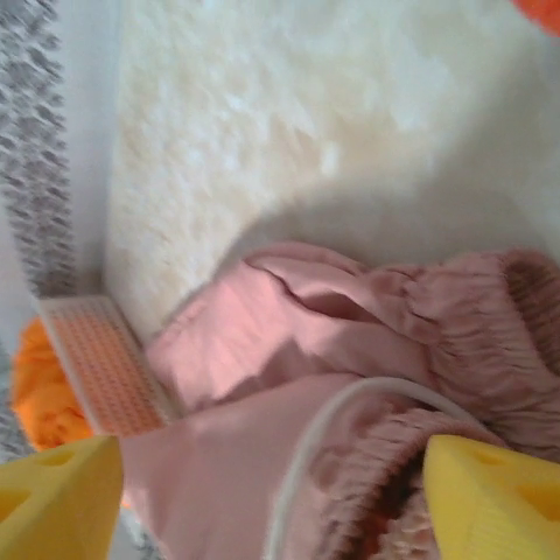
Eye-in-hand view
tool tip to the gathered waistband located at x=481, y=338:
8.6 cm.
